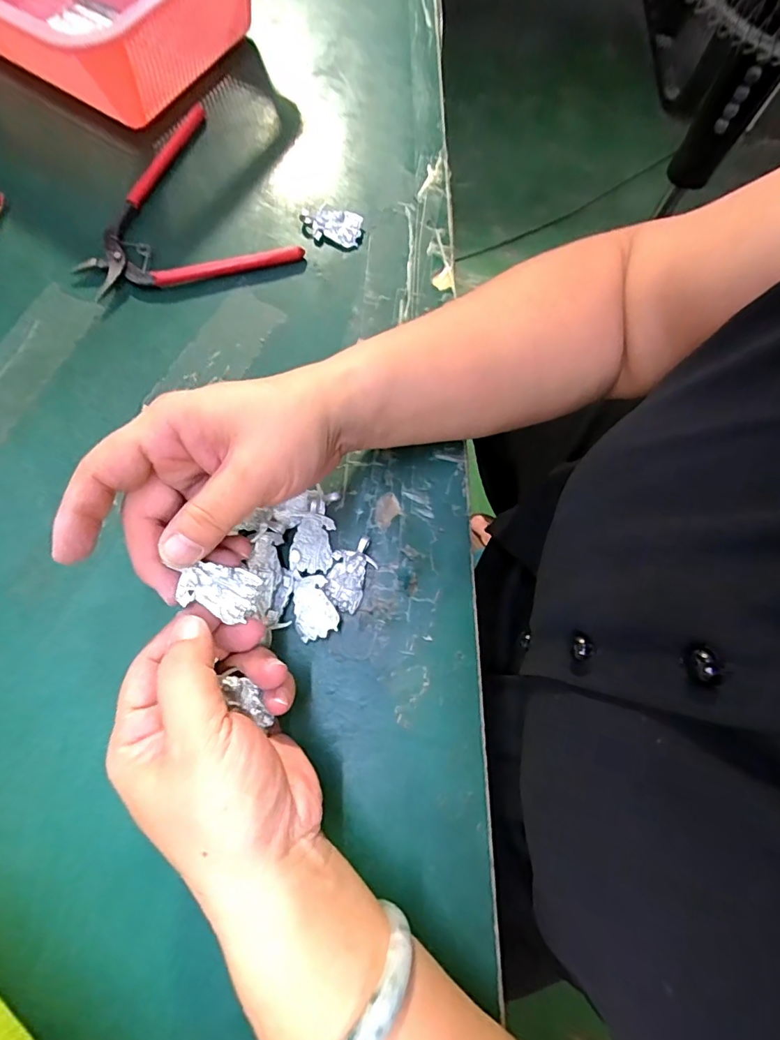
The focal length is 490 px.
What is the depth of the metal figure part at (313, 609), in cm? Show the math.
Edge pixels: (315, 574), (315, 641)
Actual span across the line of sight ≈ 3.6 cm
Span in pixels = 641 - 574 = 67 px
Distance from the camera = focal length * actual span / span in pixels = 490 * 3.6 / 67 = 26.3 cm
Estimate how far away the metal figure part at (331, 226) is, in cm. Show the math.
Edge pixels: (300, 221), (364, 233)
Actual span across the line of sight ≈ 4.5 cm
Span in pixels = sqrt((364 - 300)^2 + (233 - 221)^2) = 65 px
Distance from the camera = focal length * actual span / span in pixels = 490 * 4.5 / 65 = 33.9 cm
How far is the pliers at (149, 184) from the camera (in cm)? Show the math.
Edge pixels: (74, 271), (304, 251)
Actual span across the line of sight ≈ 16.2 cm
Span in pixels = sqrt((304 - 74)^2 + (271 - 251)^2) = 231 px
Distance from the camera = focal length * actual span / span in pixels = 490 * 16.2 / 231 = 34.4 cm
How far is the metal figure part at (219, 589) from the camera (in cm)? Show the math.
Edge pixels: (176, 586), (262, 600)
Actual span across the line of sight ≈ 3.9 cm
Span in pixels = sqrt((262 - 176)^2 + (600 - 586)^2) = 87 px
Distance from the camera = focal length * actual span / span in pixels = 490 * 3.9 / 87 = 22.0 cm
